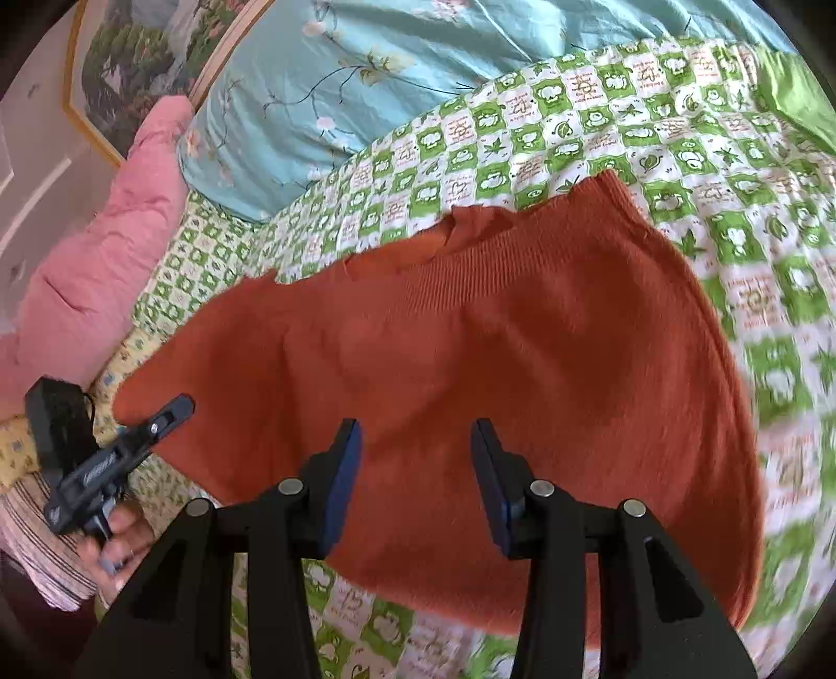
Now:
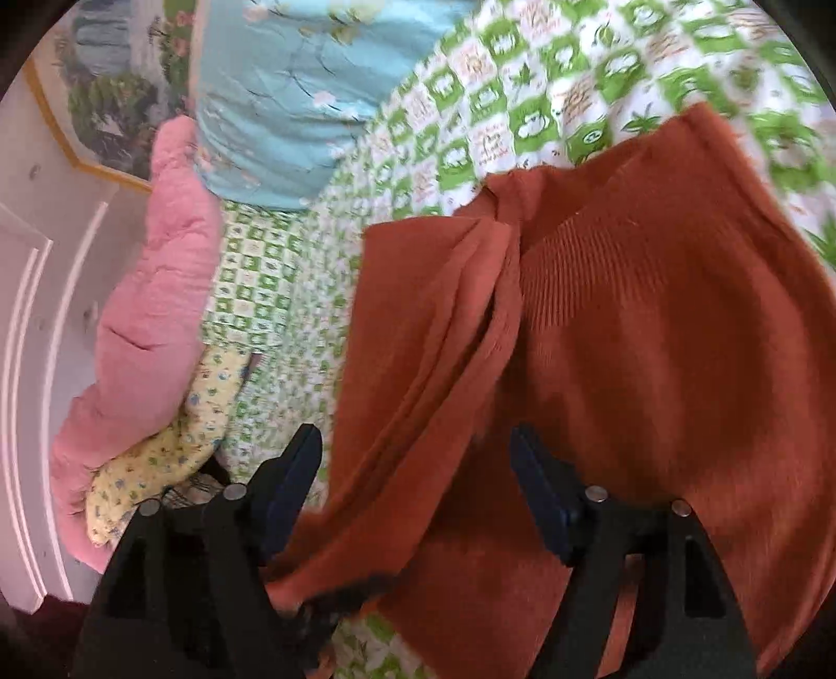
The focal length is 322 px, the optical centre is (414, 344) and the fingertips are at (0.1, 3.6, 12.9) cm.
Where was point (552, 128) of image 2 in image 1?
[507, 185]
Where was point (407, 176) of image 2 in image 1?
[380, 202]
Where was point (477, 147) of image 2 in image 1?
[446, 189]
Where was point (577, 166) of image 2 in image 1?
[519, 211]
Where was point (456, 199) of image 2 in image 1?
[420, 224]
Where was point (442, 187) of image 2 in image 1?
[411, 214]
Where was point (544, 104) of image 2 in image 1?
[505, 168]
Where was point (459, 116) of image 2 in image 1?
[437, 165]
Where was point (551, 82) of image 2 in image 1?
[514, 154]
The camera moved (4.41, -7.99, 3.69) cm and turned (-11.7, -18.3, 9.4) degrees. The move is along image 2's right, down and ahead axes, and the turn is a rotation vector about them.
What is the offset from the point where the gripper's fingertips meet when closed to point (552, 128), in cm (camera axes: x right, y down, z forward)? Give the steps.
Match in image 1: (507, 185)
Lens distortion: too large to triangulate
Estimated depth ≈ 16.6 cm
Right of the camera ≈ 9.3 cm
Down from the camera ≈ -14.5 cm
From the fingertips = (right, down, depth) - fingertips = (9.3, -14.5, 16.6) - (0.1, 3.6, 12.9) = (9.2, -18.1, 3.7) cm
Would closing now pinch that exact spot? no
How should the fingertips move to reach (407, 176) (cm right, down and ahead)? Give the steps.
Match in image 1: (380, 202)
Lens distortion: too large to triangulate
Estimated depth ≈ 29.8 cm
Right of the camera ≈ -0.8 cm
Down from the camera ≈ -17.2 cm
From the fingertips = (right, down, depth) - fingertips = (-0.8, -17.2, 29.8) - (0.1, 3.6, 12.9) = (-0.9, -20.8, 16.9) cm
Would closing now pinch that exact spot? no
